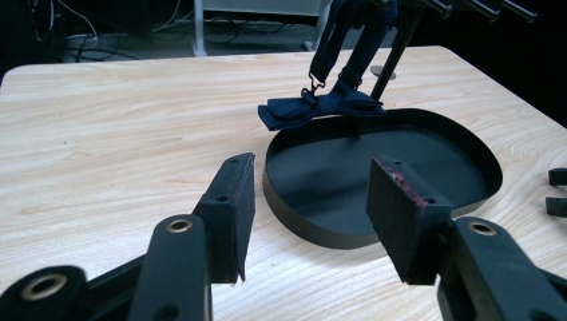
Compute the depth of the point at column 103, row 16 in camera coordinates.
The camera is 142.0 cm from the point at column 103, row 16.
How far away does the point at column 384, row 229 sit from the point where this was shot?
I'd estimate 8.9 cm.
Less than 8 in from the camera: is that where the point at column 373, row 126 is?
no
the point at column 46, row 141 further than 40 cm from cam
no
